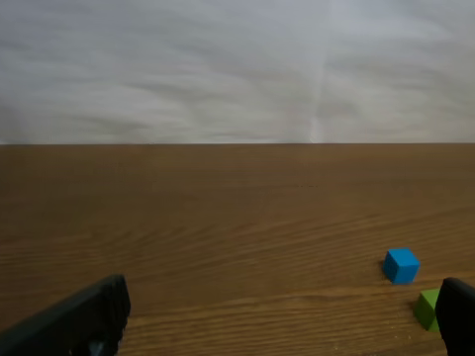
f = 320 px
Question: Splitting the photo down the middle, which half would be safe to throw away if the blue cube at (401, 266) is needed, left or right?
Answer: Left

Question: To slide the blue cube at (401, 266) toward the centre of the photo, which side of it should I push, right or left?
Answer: Right

